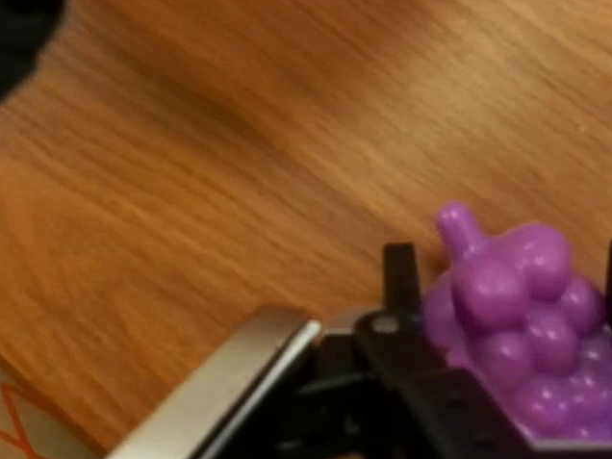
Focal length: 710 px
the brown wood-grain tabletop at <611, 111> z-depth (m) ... 0.191
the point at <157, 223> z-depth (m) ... 0.215
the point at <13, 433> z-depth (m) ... 0.216
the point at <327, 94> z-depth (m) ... 0.208
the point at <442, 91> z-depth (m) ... 0.202
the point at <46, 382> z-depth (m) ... 0.217
